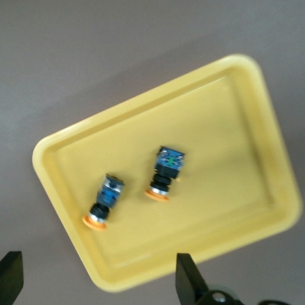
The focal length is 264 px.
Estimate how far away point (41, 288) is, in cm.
44.9
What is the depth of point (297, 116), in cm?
37.7
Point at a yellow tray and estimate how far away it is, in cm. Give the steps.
Location: (227, 95)
Edge pixels: (63, 227), (280, 132)
Size in pixels = √((280 − 63)² + (227 − 132)²) = 237 px
Physical size ≈ 33.6 cm
Depth = focal length × physical size ÷ size in pixels = 264 × 33.6 ÷ 237 = 37.4 cm
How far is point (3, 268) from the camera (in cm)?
12.8
